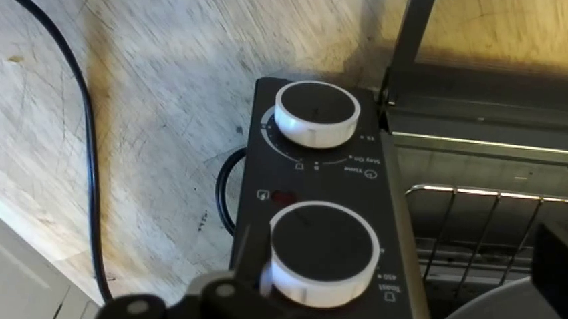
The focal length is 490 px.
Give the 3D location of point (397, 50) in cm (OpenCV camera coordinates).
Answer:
(6.0, -5.8, 25.7)

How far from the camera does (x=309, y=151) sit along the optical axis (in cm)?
23.5

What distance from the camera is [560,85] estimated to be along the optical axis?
0.273 m

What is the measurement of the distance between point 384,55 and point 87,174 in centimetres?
21.6

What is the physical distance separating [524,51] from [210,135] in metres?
0.204

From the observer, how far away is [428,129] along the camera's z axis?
0.910 feet

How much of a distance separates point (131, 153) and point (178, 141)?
3.4 centimetres

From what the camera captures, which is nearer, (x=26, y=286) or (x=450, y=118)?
(x=450, y=118)

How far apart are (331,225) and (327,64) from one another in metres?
0.146

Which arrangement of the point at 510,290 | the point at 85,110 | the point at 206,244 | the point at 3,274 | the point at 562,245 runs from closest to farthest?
the point at 562,245 < the point at 510,290 < the point at 85,110 < the point at 206,244 < the point at 3,274

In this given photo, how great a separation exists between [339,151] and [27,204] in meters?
0.250

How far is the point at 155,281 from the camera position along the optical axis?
0.408 metres

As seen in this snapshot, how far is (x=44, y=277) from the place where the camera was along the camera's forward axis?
4.876 ft

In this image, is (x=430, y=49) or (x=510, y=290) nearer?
(x=510, y=290)

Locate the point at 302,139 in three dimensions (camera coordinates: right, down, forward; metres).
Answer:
(0.009, -0.009, 0.228)

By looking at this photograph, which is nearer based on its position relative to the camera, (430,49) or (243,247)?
(243,247)

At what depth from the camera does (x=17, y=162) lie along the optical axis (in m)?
0.345

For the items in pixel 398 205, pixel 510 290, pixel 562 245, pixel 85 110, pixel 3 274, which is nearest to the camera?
pixel 562 245

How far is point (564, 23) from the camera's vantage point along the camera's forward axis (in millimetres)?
281

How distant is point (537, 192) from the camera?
32.5cm

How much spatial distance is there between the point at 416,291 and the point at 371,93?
132 millimetres

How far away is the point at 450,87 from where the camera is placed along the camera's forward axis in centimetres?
27.4

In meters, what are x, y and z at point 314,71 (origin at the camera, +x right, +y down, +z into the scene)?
(0.019, -0.054, 0.303)
